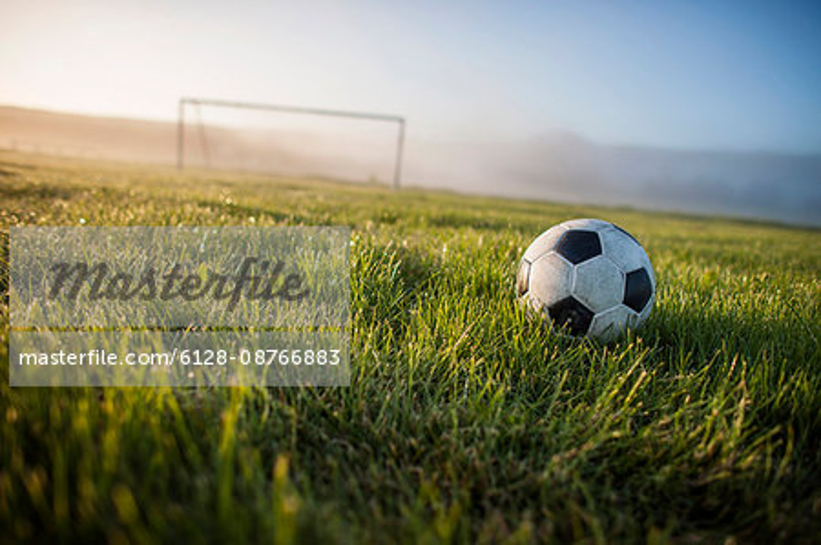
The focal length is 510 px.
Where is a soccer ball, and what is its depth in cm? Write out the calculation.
Position in the image: (588, 279)
Edges: (522, 259), (654, 298)
Apparent span = sqrt((654 - 522)^2 + (298 - 259)^2) = 138 px
Physical span: about 22.0 cm
Distance = focal length * physical span / apparent span = 510 * 22.0 / 138 = 81.3 cm
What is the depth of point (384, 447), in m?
0.551
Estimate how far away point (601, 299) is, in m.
0.791
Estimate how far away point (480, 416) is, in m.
0.590
